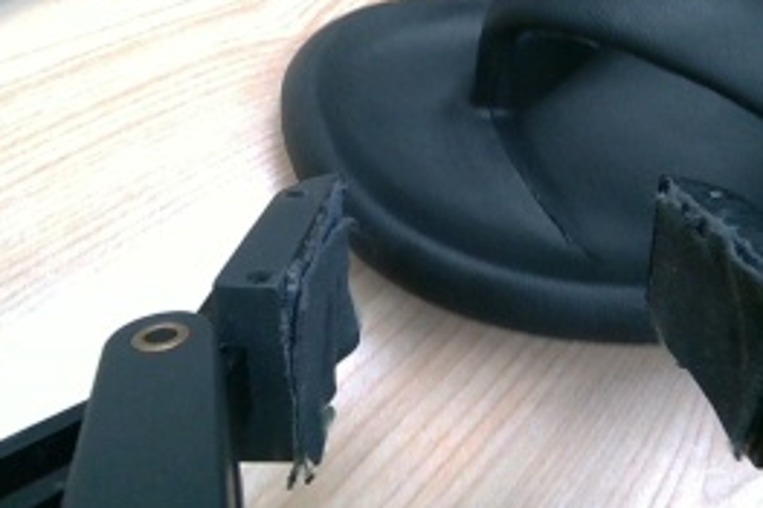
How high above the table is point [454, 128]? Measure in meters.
0.019
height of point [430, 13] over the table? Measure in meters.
0.018
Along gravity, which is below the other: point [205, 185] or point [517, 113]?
point [205, 185]
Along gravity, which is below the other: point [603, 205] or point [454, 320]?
point [454, 320]
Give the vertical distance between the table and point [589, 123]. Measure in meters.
0.026
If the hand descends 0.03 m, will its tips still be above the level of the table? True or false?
True
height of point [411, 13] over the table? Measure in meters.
0.017
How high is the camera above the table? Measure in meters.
0.159
